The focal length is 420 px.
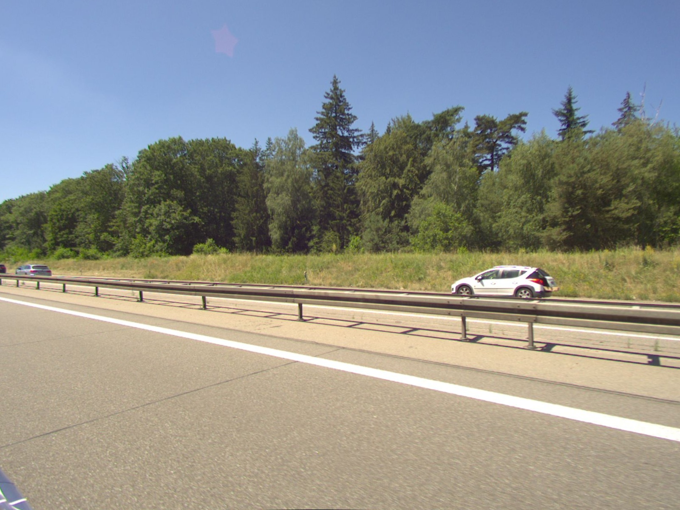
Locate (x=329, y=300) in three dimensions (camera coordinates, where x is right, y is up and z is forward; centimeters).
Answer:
(-23, -94, 899)

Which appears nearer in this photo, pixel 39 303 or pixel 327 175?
pixel 39 303

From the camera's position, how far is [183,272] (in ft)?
162

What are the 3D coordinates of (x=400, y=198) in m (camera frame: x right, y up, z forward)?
(7.67, 7.06, 54.74)

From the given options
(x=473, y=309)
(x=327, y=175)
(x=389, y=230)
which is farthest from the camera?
(x=327, y=175)

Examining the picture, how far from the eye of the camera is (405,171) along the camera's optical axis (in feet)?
176

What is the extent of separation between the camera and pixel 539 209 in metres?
40.2

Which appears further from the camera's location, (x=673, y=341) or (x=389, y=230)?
(x=389, y=230)

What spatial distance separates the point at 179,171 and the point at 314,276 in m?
51.2

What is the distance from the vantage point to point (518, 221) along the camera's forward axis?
129 feet

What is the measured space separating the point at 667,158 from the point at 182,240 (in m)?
70.0

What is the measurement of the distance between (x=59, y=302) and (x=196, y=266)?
34.8 m

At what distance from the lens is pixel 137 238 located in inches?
2994

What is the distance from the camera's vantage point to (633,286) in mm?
22557

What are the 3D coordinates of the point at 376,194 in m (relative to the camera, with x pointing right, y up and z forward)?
(4.57, 7.56, 54.19)

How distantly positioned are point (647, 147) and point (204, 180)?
215 feet

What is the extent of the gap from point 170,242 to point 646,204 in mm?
65955

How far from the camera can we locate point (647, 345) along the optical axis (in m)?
6.82

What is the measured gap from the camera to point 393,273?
32.3 m

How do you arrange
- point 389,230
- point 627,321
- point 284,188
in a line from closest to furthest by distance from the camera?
point 627,321 < point 389,230 < point 284,188

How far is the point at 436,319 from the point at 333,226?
167 feet

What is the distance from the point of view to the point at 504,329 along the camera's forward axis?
856 cm

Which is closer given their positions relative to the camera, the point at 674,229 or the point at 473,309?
the point at 473,309
